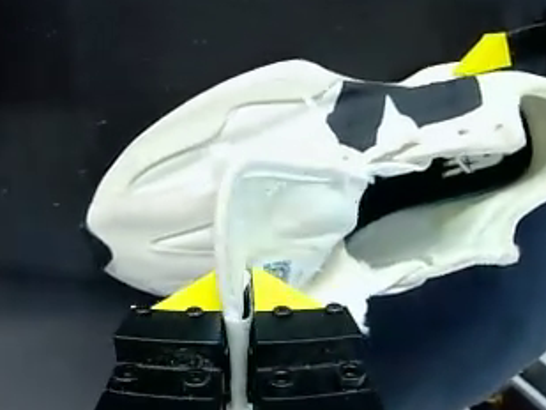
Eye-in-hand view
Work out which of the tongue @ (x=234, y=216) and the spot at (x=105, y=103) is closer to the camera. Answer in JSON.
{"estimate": "tongue @ (x=234, y=216)"}
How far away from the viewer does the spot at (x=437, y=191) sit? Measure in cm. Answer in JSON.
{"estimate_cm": 20.8}
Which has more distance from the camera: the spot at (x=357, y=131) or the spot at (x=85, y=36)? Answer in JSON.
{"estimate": "spot at (x=85, y=36)"}
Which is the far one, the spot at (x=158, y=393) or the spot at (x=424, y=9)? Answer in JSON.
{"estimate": "spot at (x=424, y=9)"}
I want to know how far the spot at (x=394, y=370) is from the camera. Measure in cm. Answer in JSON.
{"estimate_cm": 30.5}
